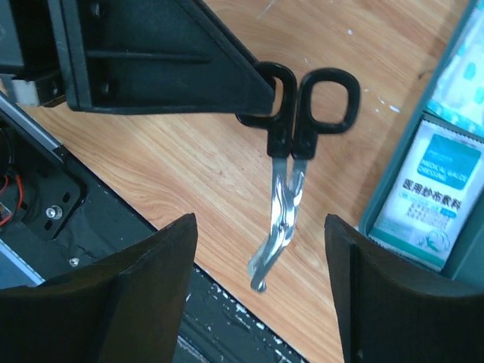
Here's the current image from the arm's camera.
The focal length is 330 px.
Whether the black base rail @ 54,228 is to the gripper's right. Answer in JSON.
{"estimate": false}
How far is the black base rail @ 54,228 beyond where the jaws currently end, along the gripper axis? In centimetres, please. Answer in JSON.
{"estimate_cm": 8.2}
